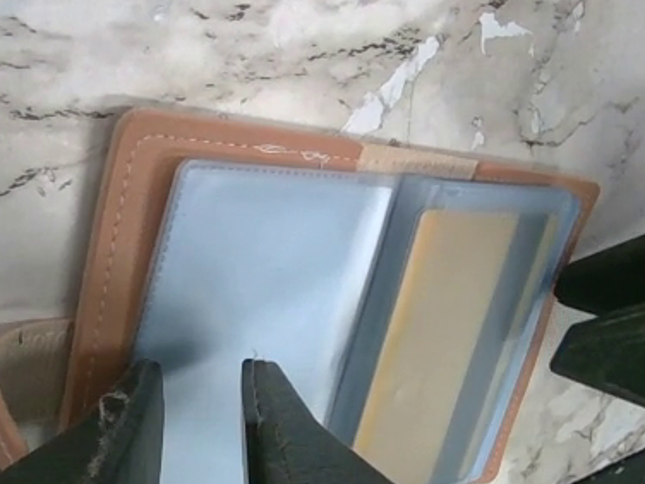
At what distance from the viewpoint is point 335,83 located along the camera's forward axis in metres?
0.160

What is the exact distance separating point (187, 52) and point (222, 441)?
0.088 meters

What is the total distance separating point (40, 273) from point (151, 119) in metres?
0.035

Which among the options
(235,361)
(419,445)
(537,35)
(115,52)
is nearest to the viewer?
(115,52)

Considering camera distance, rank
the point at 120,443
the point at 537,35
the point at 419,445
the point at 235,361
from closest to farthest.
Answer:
the point at 120,443 → the point at 235,361 → the point at 537,35 → the point at 419,445

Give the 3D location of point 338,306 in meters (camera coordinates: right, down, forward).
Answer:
(0.003, 0.015, 0.177)

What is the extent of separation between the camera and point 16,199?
0.123 metres

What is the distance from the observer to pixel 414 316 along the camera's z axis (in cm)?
19.6

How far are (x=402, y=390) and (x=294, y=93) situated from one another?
0.091m

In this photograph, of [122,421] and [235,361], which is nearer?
[122,421]

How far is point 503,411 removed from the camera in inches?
9.59

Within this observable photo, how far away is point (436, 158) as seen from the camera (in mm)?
187

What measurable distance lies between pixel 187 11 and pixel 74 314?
0.060 metres

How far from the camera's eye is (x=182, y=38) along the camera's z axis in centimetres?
13.4

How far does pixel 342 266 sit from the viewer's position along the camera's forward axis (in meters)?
0.173

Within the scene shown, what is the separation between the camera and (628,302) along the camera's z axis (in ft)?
0.742

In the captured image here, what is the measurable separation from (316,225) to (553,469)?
191 mm

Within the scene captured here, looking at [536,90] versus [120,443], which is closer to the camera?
[120,443]

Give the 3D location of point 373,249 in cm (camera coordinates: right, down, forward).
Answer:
(1.1, 0.2, 17.7)

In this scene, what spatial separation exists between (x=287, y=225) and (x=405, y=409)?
7.7 cm

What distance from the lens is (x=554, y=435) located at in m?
0.292

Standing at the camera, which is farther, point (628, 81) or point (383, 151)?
point (628, 81)

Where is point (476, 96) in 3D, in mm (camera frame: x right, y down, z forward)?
(37, -36, 191)
